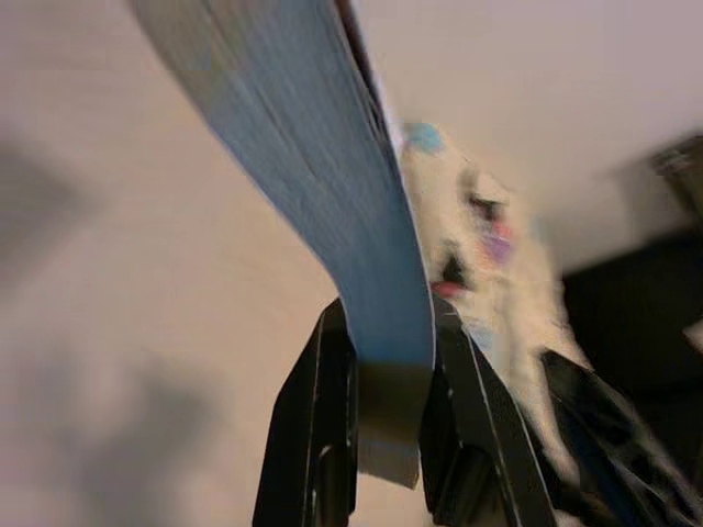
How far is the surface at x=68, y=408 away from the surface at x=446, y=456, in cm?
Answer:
As the crow flies, the surface at x=68, y=408 to the surface at x=446, y=456 is 36.1 centimeters.
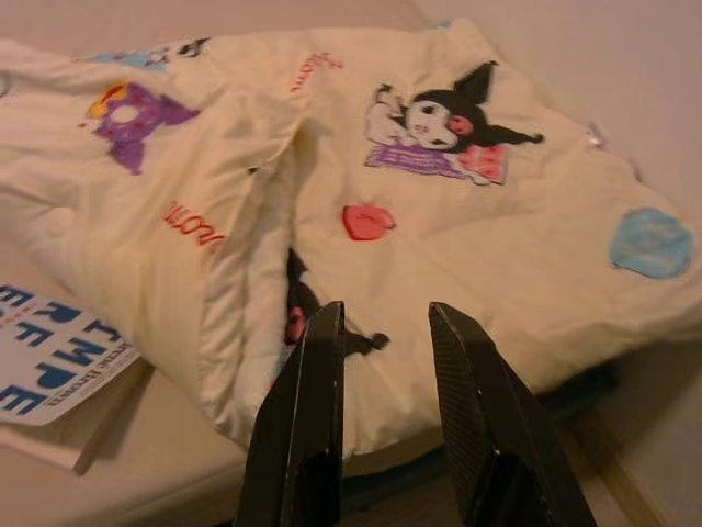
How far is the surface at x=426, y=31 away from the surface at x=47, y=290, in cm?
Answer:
As the crow flies, the surface at x=426, y=31 to the surface at x=47, y=290 is 73.6 centimeters.
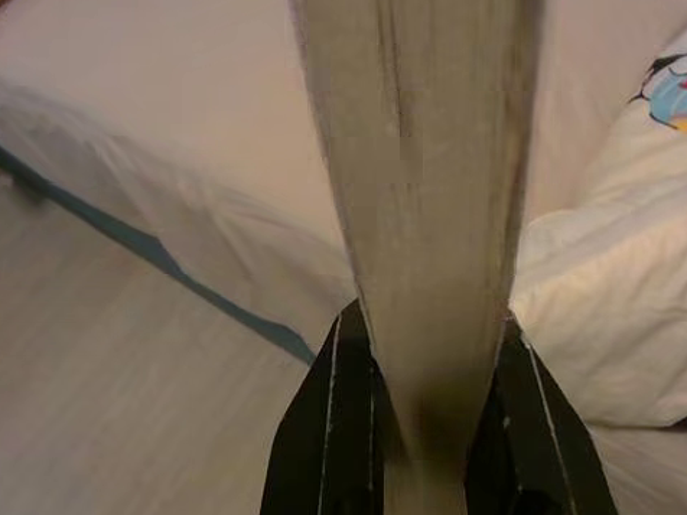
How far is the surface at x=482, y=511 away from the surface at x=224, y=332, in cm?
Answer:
As the crow flies, the surface at x=482, y=511 to the surface at x=224, y=332 is 94.8 centimeters.
